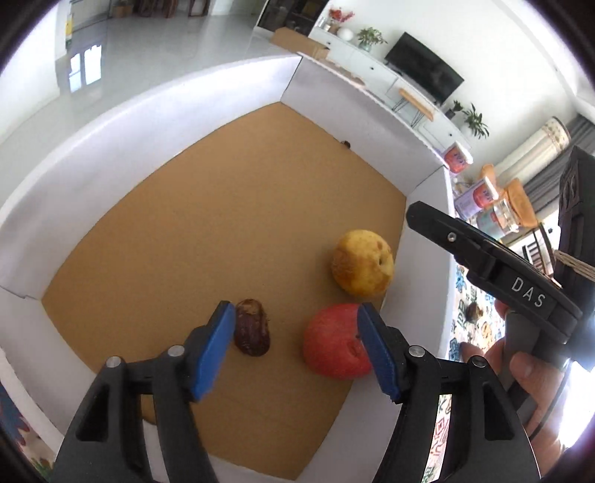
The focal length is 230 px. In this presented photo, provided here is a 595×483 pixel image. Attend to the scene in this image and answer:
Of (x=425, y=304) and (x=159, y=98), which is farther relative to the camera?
(x=425, y=304)

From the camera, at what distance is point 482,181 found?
1.318 ft

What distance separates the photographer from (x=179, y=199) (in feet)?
0.68

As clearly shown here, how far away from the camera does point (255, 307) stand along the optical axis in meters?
0.17

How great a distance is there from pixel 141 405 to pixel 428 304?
258 millimetres

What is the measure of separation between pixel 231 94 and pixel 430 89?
288.9cm

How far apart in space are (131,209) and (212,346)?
17.6cm

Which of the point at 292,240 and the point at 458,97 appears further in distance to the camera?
the point at 458,97

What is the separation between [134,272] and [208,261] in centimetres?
7.0

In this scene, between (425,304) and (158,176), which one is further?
(158,176)

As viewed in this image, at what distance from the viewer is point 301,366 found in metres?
0.18

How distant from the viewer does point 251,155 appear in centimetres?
26.6

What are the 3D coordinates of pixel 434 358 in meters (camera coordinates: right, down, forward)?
(0.052, 0.042, 0.066)

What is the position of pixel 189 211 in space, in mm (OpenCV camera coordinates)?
(-102, -33, 205)

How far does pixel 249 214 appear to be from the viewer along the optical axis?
23.0 centimetres

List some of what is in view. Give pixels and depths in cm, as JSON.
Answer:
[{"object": "white-walled box", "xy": [111, 156], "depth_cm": 13.1}, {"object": "dark wrinkled fruit", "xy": [252, 327], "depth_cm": 15.9}]

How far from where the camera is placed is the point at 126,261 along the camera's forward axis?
6.34 inches

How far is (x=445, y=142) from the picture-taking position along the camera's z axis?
212.6cm
